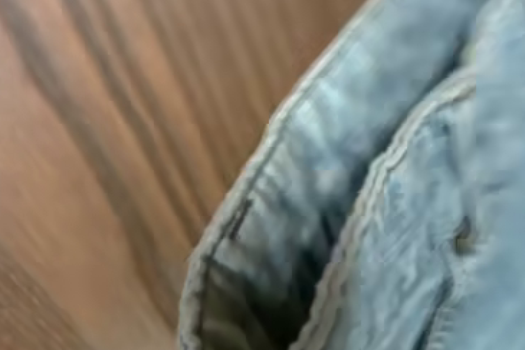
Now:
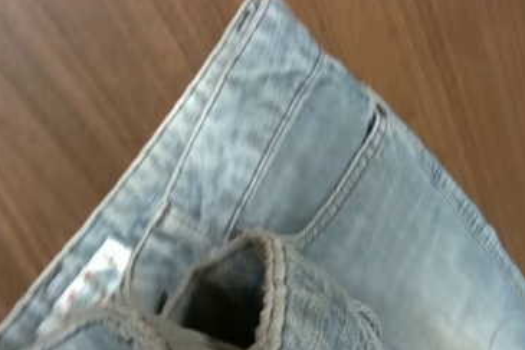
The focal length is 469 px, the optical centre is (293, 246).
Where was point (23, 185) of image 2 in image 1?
out of view
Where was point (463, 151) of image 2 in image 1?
out of view
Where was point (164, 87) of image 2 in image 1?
out of view
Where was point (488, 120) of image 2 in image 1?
out of view
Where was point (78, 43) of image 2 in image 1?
out of view
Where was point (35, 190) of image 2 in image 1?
out of view
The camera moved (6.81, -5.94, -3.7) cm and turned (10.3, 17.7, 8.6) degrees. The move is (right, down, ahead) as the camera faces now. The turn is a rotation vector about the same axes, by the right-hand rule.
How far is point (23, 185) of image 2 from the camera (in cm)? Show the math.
Match in image 1: out of view, so can't triangulate
Depth ≈ 18.3 cm
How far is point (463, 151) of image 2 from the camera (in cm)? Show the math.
Match in image 1: out of view, so can't triangulate
Depth ≈ 34.1 cm
